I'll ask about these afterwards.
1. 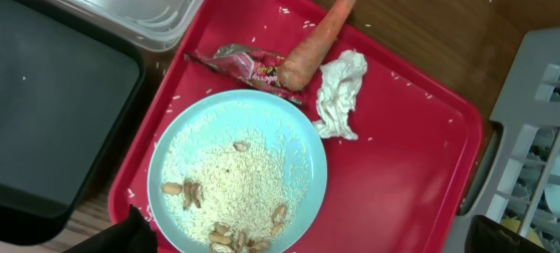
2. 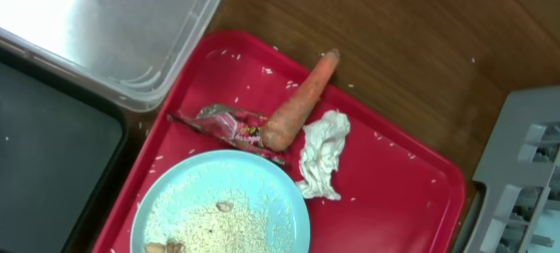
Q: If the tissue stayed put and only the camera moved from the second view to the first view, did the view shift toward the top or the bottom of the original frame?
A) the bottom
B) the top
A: A)
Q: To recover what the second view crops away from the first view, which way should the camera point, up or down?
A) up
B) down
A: B)
